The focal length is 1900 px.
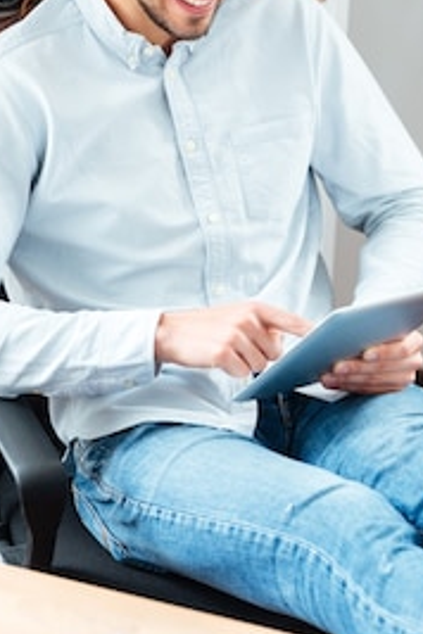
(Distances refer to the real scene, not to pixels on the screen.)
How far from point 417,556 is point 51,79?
2.27 feet

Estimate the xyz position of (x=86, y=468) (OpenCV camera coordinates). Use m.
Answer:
(-0.13, 0.16, 2.05)

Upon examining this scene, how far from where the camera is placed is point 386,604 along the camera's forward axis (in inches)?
64.9

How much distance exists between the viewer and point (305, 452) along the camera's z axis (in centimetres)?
209

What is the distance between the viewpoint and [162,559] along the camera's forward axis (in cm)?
194

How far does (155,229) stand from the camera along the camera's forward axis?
211 cm

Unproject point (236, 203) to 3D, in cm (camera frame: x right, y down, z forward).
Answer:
(3, -13, 214)

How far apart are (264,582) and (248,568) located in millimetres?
22

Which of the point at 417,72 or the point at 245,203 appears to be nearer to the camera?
the point at 245,203

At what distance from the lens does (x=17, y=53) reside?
205 cm

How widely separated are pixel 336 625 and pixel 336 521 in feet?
0.33

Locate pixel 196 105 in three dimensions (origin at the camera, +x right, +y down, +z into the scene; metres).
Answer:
(-0.02, -0.24, 2.13)

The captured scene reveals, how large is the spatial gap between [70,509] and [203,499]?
9.8 inches

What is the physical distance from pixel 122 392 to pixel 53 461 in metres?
0.22

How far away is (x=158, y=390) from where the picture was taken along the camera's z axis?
207cm

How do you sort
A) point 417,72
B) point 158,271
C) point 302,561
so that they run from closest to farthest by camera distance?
point 302,561, point 158,271, point 417,72

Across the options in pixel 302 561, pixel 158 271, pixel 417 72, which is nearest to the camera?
pixel 302 561

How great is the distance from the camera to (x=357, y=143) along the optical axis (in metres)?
2.25

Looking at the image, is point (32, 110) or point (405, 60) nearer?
point (32, 110)

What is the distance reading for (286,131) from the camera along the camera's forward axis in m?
2.19

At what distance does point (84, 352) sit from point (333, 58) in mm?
512

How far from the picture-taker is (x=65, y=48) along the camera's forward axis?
2.08 meters

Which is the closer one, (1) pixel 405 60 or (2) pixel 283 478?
(2) pixel 283 478
